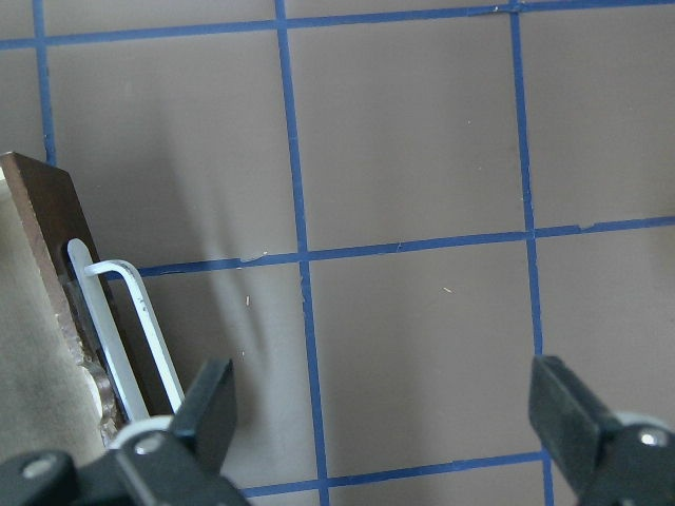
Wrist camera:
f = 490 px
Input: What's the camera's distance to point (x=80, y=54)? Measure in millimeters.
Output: 480 millimeters
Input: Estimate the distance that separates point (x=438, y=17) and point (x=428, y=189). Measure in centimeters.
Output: 17 centimeters
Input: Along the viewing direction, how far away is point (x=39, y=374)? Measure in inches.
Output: 14 inches
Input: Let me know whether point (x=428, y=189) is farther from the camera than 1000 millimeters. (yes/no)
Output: No
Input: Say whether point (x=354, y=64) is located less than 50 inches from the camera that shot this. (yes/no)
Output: Yes
